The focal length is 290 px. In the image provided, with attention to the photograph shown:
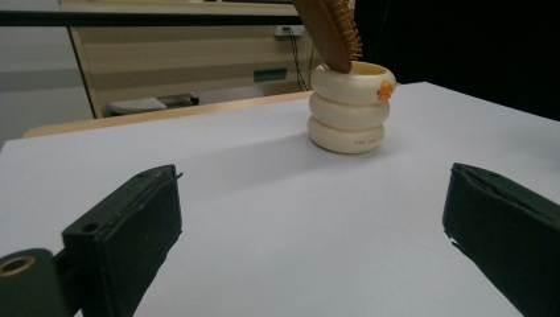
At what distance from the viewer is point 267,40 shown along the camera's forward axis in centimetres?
154.0

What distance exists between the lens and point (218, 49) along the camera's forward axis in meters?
1.443

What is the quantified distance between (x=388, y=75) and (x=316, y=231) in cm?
20.5

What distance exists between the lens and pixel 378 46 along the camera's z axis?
4.788 feet

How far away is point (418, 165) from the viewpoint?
0.352 m

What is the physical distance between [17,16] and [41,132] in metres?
0.656

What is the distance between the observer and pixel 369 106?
1.097 ft

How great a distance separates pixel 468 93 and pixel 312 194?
4.640 feet

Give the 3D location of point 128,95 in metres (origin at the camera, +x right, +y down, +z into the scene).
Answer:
(-0.720, -0.298, 1.351)

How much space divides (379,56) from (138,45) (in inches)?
46.06

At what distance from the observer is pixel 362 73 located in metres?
0.379

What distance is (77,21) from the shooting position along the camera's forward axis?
879mm

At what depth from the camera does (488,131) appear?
0.460m

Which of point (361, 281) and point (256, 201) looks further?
point (256, 201)

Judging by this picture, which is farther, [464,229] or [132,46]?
[132,46]

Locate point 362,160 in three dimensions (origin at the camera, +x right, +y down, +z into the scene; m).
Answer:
(0.102, 0.002, 0.358)
